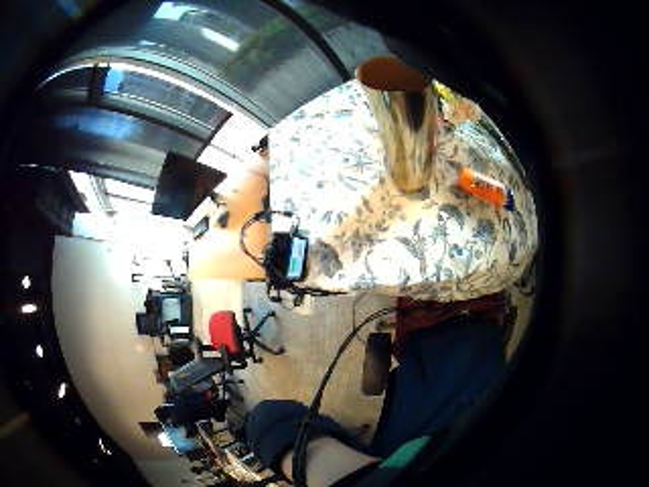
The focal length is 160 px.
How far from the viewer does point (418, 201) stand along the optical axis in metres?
0.276
